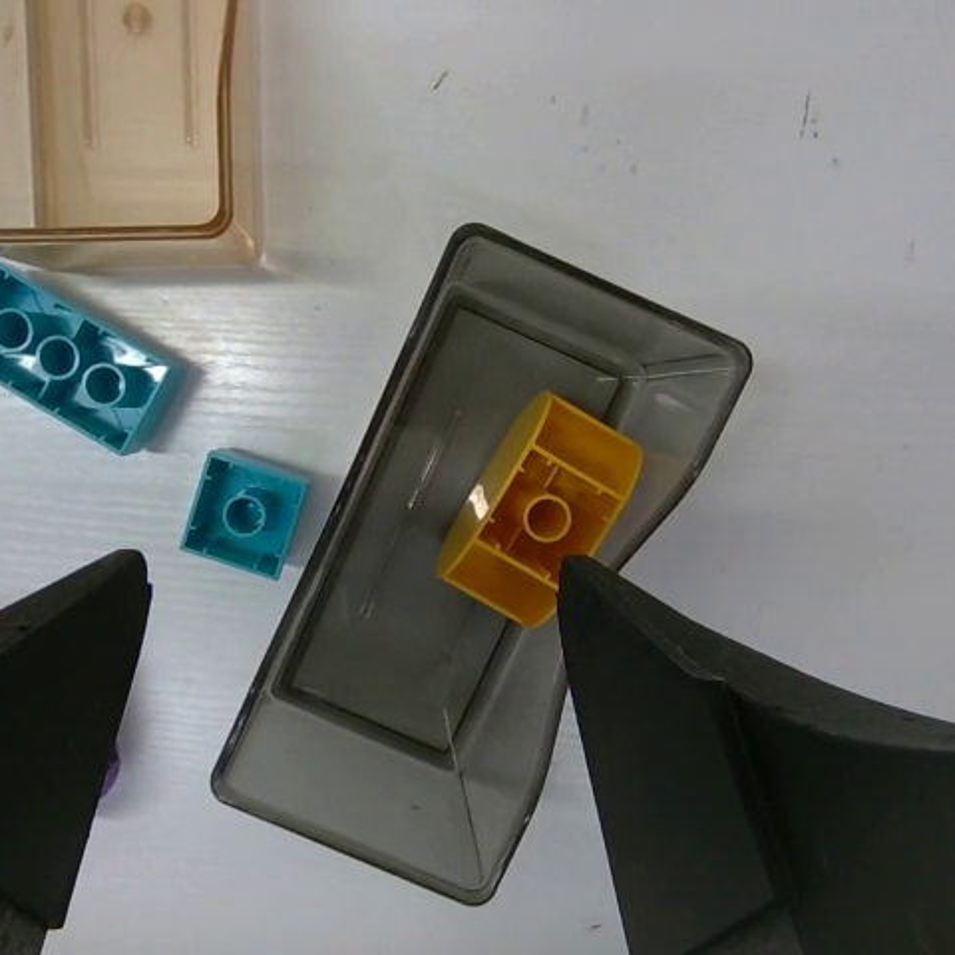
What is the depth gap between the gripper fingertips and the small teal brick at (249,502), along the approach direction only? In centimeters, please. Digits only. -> 6.9
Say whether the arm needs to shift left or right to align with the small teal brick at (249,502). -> left
